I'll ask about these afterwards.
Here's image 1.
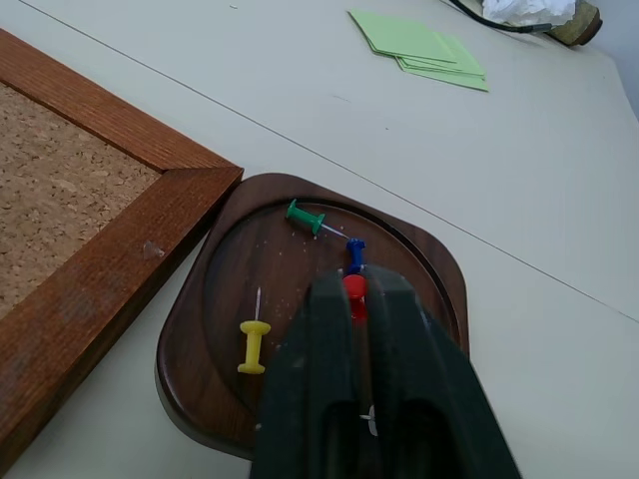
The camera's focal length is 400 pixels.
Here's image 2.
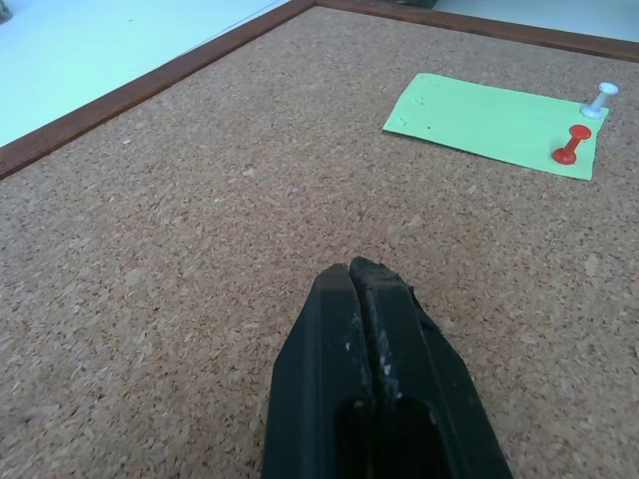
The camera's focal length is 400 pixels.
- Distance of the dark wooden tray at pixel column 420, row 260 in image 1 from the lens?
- about 16.2 cm
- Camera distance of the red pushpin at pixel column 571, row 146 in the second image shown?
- about 13.6 cm
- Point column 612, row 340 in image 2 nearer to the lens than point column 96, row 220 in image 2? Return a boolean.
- true
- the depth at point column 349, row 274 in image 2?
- about 9.4 cm
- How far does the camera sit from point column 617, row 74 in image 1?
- about 52.7 cm
